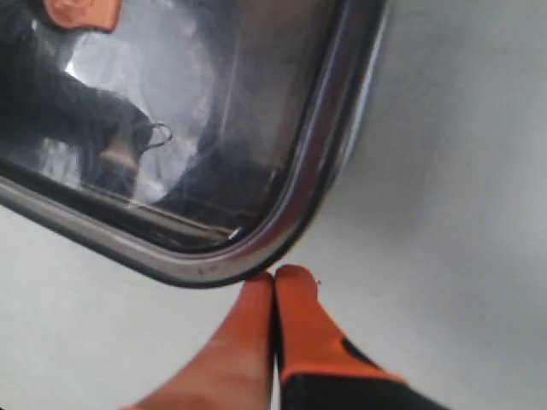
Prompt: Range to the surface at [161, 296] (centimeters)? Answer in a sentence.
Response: It's roughly 22.7 centimetres from the lens.

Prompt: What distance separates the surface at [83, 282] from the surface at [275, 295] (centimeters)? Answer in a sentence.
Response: The distance is about 19.2 centimetres.

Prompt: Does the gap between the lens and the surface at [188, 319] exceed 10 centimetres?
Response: yes

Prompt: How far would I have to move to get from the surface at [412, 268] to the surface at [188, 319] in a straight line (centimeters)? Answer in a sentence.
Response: The distance is about 11.8 centimetres.

